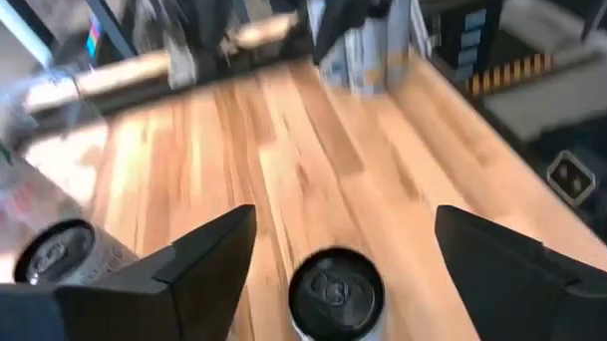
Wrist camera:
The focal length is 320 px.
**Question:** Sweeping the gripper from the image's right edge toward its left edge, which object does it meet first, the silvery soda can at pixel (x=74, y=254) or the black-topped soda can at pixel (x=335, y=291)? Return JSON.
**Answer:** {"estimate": "the black-topped soda can"}

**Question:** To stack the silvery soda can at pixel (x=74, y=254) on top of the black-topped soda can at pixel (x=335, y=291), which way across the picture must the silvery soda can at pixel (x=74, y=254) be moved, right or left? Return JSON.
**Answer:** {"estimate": "right"}

